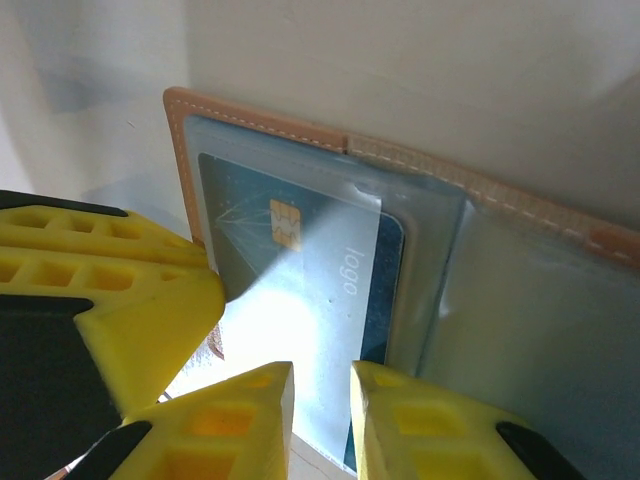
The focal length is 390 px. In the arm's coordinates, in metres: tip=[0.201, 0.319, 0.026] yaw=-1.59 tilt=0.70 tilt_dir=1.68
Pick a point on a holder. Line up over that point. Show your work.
Holder: pixel (270, 130)
Going straight down, the gripper lands at: (337, 366)
Error right in the picture: about -0.025 m
Error up in the picture: about 0.054 m
Picture right, in the arm's axes = (cos(yaw), sin(yaw)) = (cos(-1.59), sin(-1.59)) = (-0.019, -1.000)
Picture up, in the arm's axes = (-sin(yaw), cos(yaw)) = (1.000, -0.019)
Move = error right * picture right + error up * picture up = -0.025 * (-0.019, -1.000) + 0.054 * (1.000, -0.019) = (0.054, 0.024) m
New position = tip + move = (0.201, 0.319) + (0.054, 0.024) = (0.255, 0.343) m
Length of the move = sqrt(0.054^2 + 0.024^2) = 0.059 m
Lined up already (within 0.02 m)? 0.059 >= 0.02, so no
